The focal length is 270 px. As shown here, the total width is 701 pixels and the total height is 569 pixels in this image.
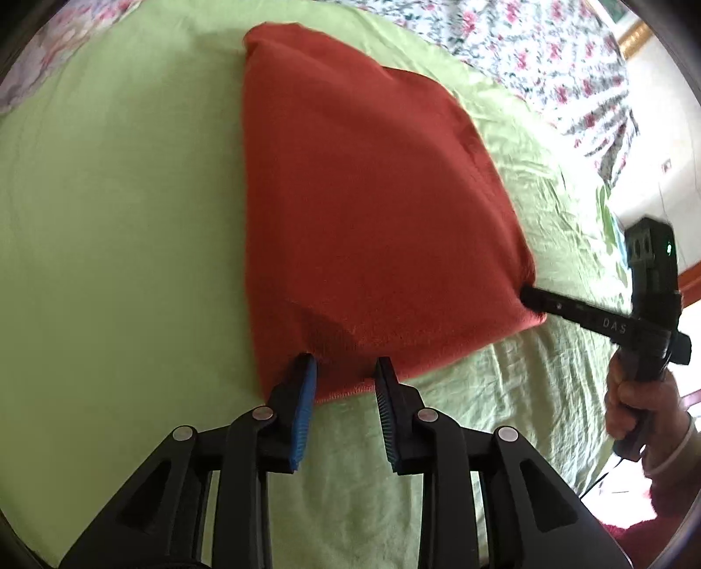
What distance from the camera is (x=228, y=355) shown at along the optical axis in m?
0.123

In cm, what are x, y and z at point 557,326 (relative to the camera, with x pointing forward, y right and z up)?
(22.6, 23.0, -3.5)

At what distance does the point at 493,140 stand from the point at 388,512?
1.513 feet

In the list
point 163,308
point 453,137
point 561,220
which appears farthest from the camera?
point 561,220

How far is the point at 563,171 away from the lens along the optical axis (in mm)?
385

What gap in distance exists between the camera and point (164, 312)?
0.382 ft

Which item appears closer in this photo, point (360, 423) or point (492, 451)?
point (492, 451)

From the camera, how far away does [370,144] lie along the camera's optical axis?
0.508 feet

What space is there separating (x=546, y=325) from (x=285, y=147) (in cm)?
28.4

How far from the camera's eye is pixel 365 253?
0.464ft

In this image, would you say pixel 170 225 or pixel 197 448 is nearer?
pixel 197 448

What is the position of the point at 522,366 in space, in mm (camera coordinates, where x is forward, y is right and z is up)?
(202, 160, -66)

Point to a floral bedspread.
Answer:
(526,52)

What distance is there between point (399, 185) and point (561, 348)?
24.2 cm

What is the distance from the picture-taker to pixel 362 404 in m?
0.141

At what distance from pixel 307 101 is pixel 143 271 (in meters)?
0.148

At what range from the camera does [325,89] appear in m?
0.155

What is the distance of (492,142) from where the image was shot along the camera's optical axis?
12.49 inches

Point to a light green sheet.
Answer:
(110, 219)

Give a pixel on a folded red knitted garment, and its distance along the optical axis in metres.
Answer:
[363,209], 0.145 metres
